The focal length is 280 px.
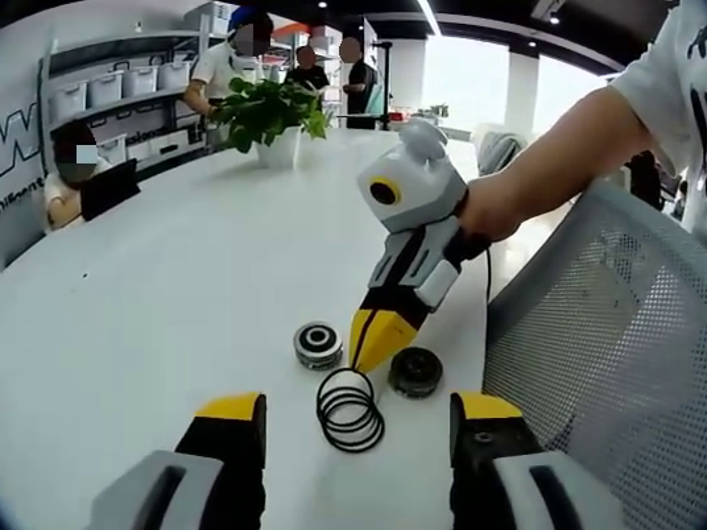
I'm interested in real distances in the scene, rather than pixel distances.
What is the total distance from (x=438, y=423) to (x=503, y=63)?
5881 millimetres

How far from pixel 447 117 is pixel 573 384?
14.047ft

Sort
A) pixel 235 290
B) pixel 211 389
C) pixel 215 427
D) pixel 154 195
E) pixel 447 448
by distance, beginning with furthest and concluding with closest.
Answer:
pixel 154 195
pixel 235 290
pixel 211 389
pixel 447 448
pixel 215 427

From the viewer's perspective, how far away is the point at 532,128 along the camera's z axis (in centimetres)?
399.0

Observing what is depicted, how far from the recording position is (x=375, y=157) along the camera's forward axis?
0.92 metres

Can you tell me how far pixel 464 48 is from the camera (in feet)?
12.41

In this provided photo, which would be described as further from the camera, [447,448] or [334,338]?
[334,338]

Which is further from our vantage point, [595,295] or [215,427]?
[595,295]

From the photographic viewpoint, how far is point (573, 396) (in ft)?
0.45

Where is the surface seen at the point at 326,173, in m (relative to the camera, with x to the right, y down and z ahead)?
(-0.075, -0.249, 0.730)

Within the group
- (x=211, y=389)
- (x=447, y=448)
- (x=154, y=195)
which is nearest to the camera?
(x=447, y=448)

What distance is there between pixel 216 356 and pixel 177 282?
0.511ft

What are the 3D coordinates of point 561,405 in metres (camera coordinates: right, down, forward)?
(0.148, 0.101, 0.140)

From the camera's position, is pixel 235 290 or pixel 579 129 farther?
pixel 235 290

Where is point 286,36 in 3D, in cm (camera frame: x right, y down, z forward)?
(-91.8, -296.4, 264.6)

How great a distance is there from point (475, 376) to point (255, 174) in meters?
0.76

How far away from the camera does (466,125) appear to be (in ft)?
14.70

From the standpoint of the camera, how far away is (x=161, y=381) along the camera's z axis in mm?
197

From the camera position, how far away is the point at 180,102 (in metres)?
2.07

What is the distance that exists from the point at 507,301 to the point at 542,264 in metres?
0.06

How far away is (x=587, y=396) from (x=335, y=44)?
509.3 centimetres

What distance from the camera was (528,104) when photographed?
3823mm

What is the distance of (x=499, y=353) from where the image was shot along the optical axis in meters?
0.24
